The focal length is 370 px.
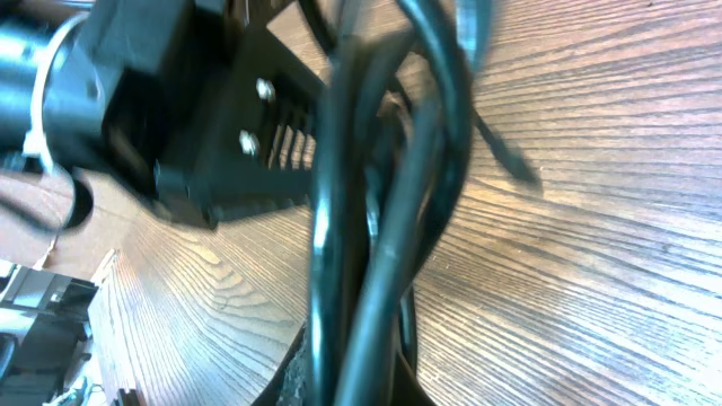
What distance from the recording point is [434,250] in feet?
0.857

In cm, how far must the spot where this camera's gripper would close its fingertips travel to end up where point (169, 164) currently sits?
7.4

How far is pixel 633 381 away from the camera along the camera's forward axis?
164 millimetres

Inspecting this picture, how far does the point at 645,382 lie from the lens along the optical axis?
0.162 meters

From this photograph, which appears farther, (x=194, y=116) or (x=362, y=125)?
(x=194, y=116)

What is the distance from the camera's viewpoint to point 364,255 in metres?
0.068

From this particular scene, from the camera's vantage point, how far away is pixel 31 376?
2.706 m

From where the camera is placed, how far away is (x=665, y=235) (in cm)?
17.8

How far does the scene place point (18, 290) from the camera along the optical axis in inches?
115.90

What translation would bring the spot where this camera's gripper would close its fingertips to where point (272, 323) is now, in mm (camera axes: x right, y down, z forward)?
(-82, 82, 254)

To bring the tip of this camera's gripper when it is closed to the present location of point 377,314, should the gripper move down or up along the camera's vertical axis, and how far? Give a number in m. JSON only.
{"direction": "up", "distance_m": 0.017}

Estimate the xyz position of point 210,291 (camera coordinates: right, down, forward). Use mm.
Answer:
(-183, 112, 453)

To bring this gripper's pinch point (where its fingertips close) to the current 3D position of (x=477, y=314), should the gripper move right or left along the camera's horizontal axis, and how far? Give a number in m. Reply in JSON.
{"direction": "right", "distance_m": 0.073}

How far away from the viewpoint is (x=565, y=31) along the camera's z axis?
263 millimetres

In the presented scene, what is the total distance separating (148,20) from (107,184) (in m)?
0.814

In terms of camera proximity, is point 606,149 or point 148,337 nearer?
point 606,149

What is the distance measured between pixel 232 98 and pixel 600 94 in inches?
8.81

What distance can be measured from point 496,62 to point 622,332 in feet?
0.696

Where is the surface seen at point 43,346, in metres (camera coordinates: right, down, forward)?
(-2.496, 1.156, 2.880)

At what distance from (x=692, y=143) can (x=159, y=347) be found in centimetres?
57.2

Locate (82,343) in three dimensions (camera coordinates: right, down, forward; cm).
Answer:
(-234.4, 121.3, 308.8)

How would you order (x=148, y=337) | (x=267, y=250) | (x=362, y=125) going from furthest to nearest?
(x=148, y=337), (x=267, y=250), (x=362, y=125)

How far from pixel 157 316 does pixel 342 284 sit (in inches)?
22.34

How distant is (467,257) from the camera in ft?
0.796

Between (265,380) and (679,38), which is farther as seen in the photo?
(265,380)

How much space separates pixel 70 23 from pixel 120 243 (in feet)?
2.694

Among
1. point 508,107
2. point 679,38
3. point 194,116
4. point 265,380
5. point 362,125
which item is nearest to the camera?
point 362,125
